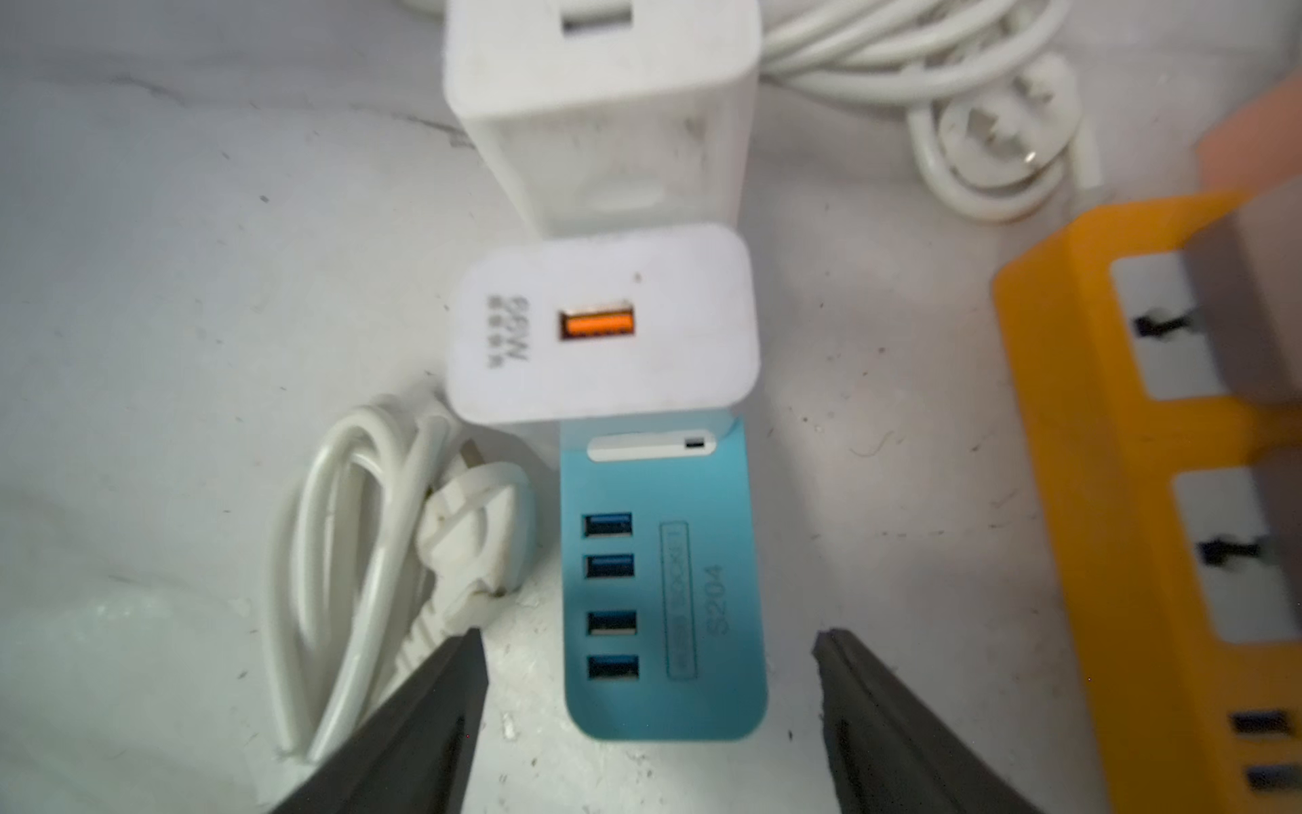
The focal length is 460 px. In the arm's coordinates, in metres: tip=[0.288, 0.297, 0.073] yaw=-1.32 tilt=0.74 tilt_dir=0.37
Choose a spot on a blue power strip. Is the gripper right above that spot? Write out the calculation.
Blue power strip: at (662, 598)
Going straight down, the gripper lands at: (653, 640)
Gap right in the image ≈ 0.002 m
Gap up in the image ≈ 0.009 m
Image right, in the arm's axes = (cos(yaw), sin(yaw)) = (cos(-1.32), sin(-1.32)) = (0.248, -0.969)
Image up, in the arm's axes = (-sin(yaw), cos(yaw)) = (0.969, 0.248)
Move = gap right × image right + gap up × image up = 0.002 × (0.248, -0.969) + 0.009 × (0.969, 0.248) = (0.009, 0.000) m
New position = tip + move = (0.288, 0.297) + (0.009, 0.000) = (0.297, 0.297) m
Length of the move = √(0.009² + 0.000²) = 0.009 m
Lined up (within 0.02 m)? 0.009 < 0.02, so yes
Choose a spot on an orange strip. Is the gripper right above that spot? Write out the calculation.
Orange strip: at (1127, 493)
Going straight down, the gripper lands at: (653, 640)
Gap right in the image ≈ 0.112 m
Gap up in the image ≈ 0.032 m
Image right, in the arm's axes = (cos(yaw), sin(yaw)) = (cos(-1.32), sin(-1.32)) = (0.248, -0.969)
Image up, in the arm's axes = (-sin(yaw), cos(yaw)) = (0.969, 0.248)
Move = gap right × image right + gap up × image up = 0.112 × (0.248, -0.969) + 0.032 × (0.969, 0.248) = (0.059, -0.101) m
New position = tip + move = (0.288, 0.297) + (0.059, -0.101) = (0.347, 0.196) m
Length of the move = √(0.059² + (-0.101)²) = 0.117 m
Lined up (within 0.02 m)? 0.117 ≥ 0.02, so no
